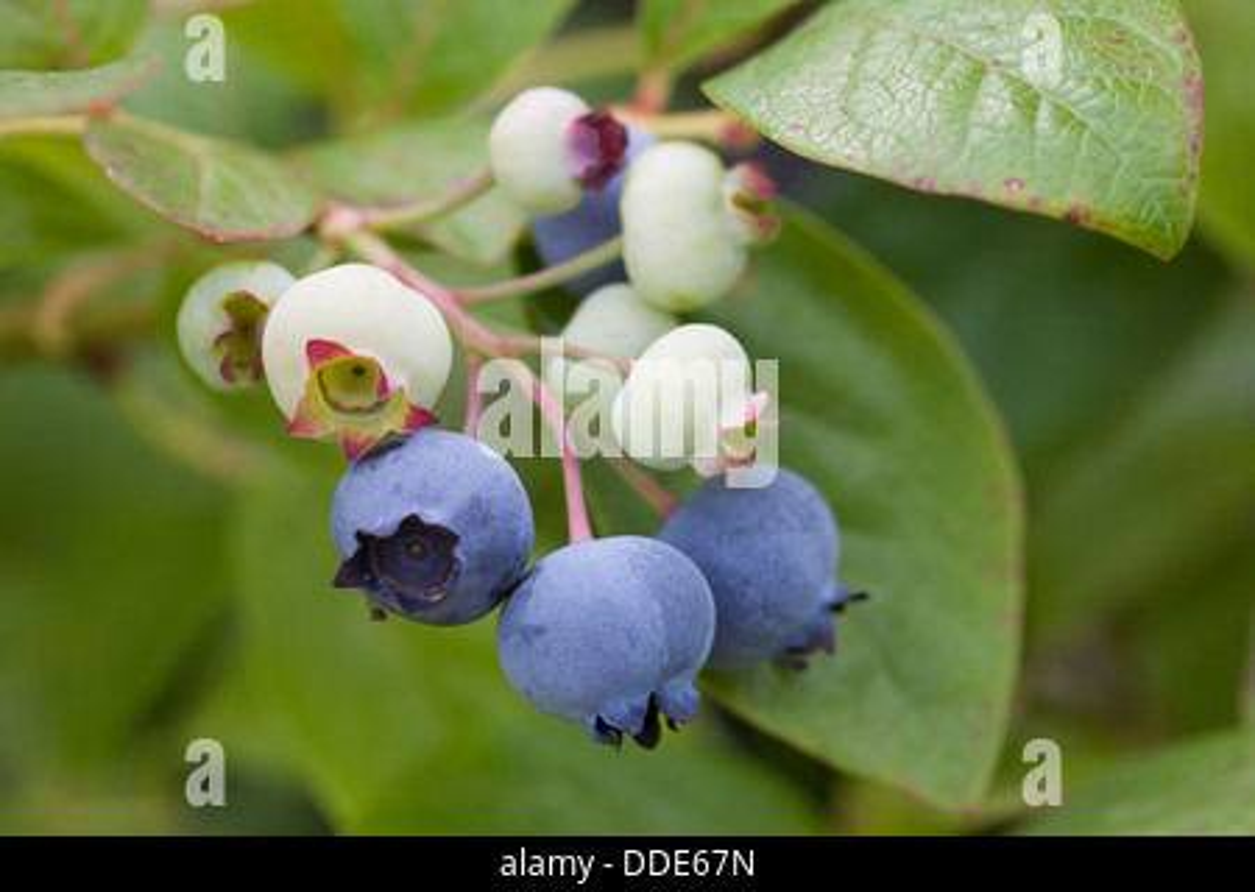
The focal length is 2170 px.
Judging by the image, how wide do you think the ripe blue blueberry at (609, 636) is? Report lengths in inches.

0.5 inches

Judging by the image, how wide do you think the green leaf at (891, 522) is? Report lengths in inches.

1.1 inches

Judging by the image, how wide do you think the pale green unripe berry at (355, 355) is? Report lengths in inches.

0.5 inches

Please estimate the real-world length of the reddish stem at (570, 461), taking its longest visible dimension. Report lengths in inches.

0.5 inches

